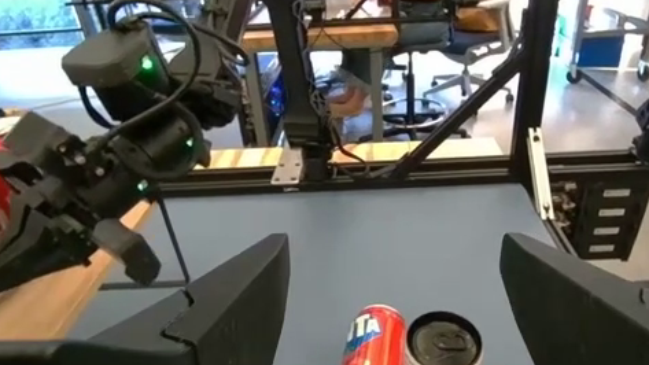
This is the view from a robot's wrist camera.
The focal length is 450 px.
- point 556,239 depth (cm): 61.2
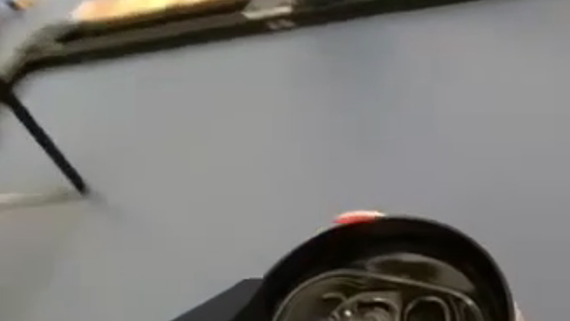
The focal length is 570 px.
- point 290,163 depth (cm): 39.8
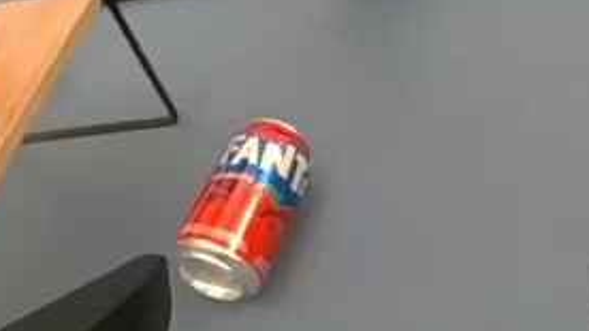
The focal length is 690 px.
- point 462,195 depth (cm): 47.1
